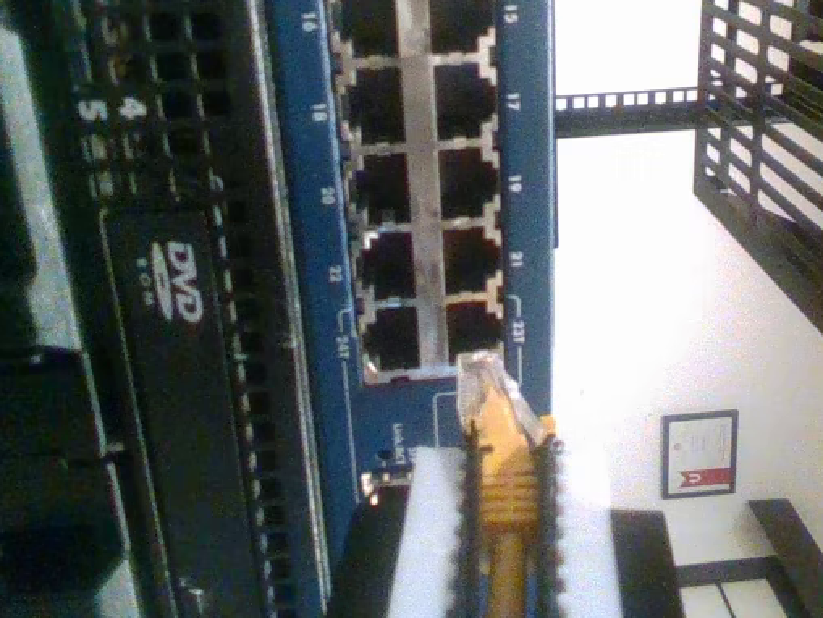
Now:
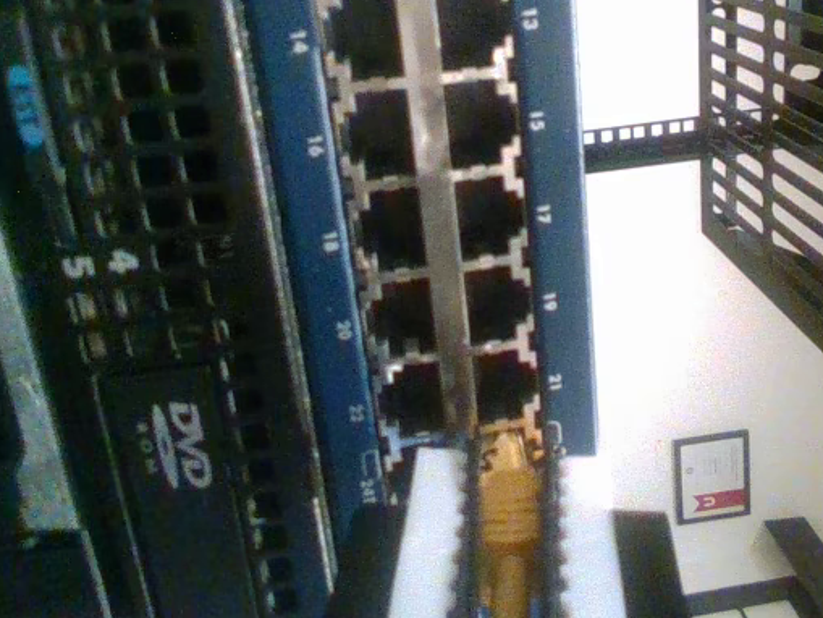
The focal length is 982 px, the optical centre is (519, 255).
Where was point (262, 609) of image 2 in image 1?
[242, 439]
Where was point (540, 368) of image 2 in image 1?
[504, 245]
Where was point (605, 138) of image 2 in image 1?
[609, 102]
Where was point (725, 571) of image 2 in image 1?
[706, 547]
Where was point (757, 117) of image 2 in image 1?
[752, 79]
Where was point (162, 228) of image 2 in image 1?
[168, 81]
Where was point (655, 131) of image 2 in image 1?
[659, 99]
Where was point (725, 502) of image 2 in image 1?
[710, 479]
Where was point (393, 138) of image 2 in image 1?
[380, 24]
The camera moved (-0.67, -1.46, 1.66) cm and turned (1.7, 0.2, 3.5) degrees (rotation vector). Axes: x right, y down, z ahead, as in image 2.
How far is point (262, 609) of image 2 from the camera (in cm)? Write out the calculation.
Match in image 1: (242, 439)
Lens distortion: small
Without the rotation = (242, 439) rotated by (-1.7, -0.2, -3.5) degrees = (249, 486)
Disparity in y = 486 - 609 = -123 px
Pixels from centre = 486 - 255 = 231 px
Depth = (focal length · move down - pixels from centre · move ahead) / disparity = (982 · (-1.46) - 231 · 1.66) / (-123) = (-1433.72 - 383.46) / (-123) = -1817.18 / (-123) = 14.8 cm
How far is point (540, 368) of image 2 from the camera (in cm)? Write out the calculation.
Match in image 1: (504, 245)
Lens distortion: small
Without the rotation = (504, 245) rotated by (-1.7, -0.2, -3.5) degrees = (501, 275)
Disparity in y = 275 - 368 = -93 px
Pixels from centre = 275 - 255 = 20 px
Depth = (focal length · move down - pixels from centre · move ahead) / disparity = (982 · (-1.46) - 20 · 1.66) / (-93) = (-1433.72 - 33.2) / (-93) = -1466.92 / (-93) = 15.8 cm
